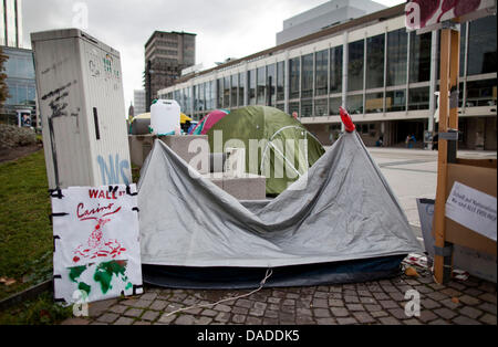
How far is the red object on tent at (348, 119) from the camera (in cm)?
388.9
